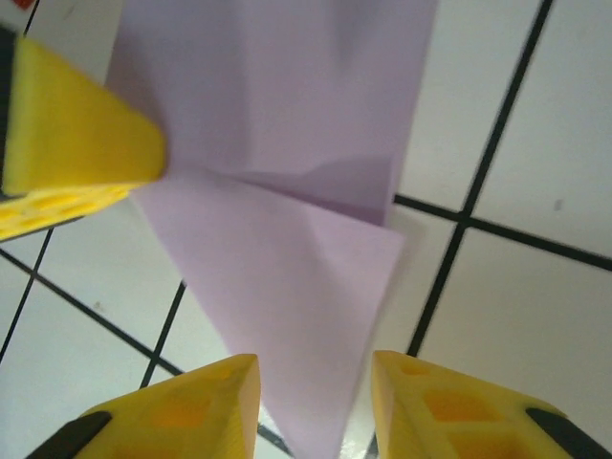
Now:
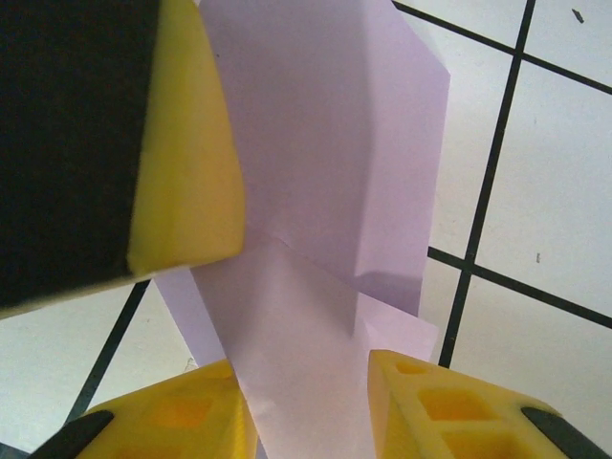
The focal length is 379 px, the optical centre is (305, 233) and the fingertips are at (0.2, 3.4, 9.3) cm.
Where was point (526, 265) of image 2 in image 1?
[541, 214]
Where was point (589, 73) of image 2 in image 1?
out of view
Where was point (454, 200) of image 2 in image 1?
[453, 149]
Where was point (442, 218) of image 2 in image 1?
[436, 170]
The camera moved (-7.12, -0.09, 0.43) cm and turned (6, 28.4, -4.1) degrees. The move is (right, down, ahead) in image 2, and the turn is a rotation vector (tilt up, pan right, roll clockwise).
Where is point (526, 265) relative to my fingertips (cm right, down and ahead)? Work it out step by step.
Same point in image 1: (541, 214)
Lens distortion: small
With the camera's turn undone = (541, 214) rotated by (-6, -28.4, 4.1) degrees = (328, 263)
Shift in x = 328 - 526 = -198 px
Pixels from centre = 328 - 305 = 23 px
Depth = (focal length · move right - pixels from centre · move ahead) / shift = (379 · (-7.12) - 23 · 0.43) / (-198) = (-2698.48 - 9.89) / (-198) = -2708.37 / (-198) = 13.7 cm
Right of the camera = (x - centre x) · depth / focal length = (526 - 305) · 13.7 / 379 = 8.0 cm
Down from the camera = (y - centre y) · depth / focal length = (265 - 233) · 13.7 / 379 = 1.2 cm
Offset = (right, down, depth) - fingertips = (8.0, 1.2, 13.7) - (0.2, 3.4, 9.3) = (7.8, -2.2, 4.4) cm
Is that point where the fingertips would close? no
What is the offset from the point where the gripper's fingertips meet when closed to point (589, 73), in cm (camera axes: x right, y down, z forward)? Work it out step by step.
Same point in image 1: out of view, so can't triangulate
Depth by eye ≈ 16.4 cm
Right of the camera = (x - centre x) · depth / focal length = (589 - 305) · 16.4 / 379 = 12.3 cm
Down from the camera = (y - centre y) · depth / focal length = (73 - 233) · 16.4 / 379 = -6.9 cm
Offset = (right, down, depth) - fingertips = (12.3, -6.9, 16.4) - (0.2, 3.4, 9.3) = (12.1, -10.3, 7.1) cm
Is that point where the fingertips would close? no
